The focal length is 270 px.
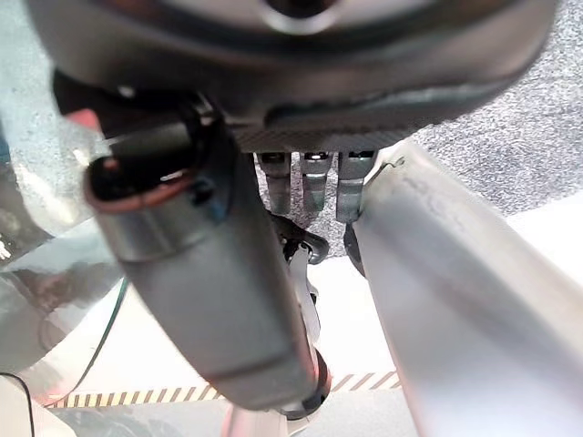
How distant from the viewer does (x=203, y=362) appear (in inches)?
3.00

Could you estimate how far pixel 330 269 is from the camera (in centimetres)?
69.8

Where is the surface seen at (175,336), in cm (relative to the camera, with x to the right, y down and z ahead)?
(-2.8, 2.8, 7.0)

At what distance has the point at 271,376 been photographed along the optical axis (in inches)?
3.27

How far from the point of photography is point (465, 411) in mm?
91

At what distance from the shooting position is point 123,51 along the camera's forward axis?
41 mm

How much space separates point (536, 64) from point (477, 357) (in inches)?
22.54

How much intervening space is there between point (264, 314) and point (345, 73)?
5.6 centimetres

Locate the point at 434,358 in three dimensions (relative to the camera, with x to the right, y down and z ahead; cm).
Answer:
(5.5, 4.9, 10.3)

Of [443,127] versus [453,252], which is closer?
[453,252]

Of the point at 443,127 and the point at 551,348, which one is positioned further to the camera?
the point at 443,127

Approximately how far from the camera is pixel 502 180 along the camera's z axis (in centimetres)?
53.2

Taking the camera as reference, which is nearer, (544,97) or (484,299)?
(484,299)

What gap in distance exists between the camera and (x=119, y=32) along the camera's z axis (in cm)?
3.9

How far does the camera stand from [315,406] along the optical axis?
0.343 meters

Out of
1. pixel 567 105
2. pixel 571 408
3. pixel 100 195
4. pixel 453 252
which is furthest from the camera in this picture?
pixel 567 105

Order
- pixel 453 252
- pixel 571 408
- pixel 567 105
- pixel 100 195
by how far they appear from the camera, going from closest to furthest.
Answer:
pixel 100 195, pixel 571 408, pixel 453 252, pixel 567 105

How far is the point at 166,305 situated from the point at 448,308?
0.099 meters

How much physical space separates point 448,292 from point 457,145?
0.519m

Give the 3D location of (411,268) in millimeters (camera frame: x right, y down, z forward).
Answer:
(53, 18, 119)

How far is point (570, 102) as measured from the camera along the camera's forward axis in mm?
454

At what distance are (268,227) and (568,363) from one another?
101mm
